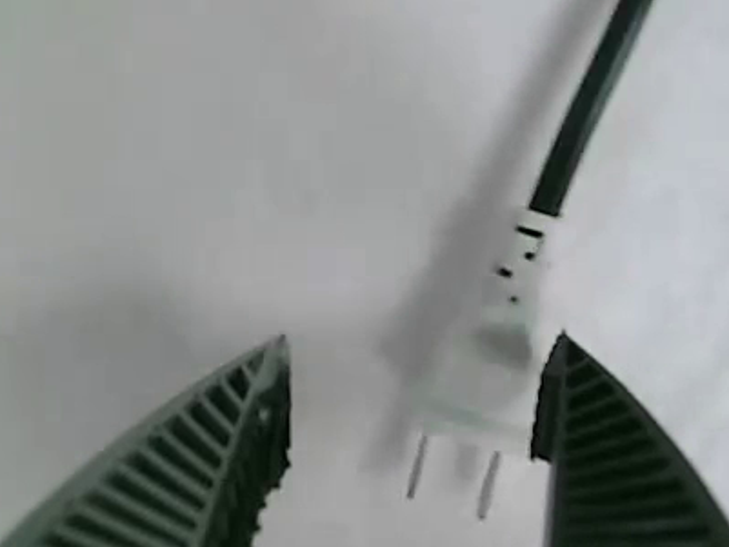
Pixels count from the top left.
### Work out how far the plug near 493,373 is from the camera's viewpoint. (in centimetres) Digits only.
15.2

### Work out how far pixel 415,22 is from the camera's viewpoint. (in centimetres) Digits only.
13.9

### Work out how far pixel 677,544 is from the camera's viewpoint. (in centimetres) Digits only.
8.8

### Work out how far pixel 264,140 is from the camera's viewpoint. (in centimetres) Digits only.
14.4

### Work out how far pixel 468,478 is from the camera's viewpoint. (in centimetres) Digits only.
15.9

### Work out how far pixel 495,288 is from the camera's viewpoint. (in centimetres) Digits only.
14.9

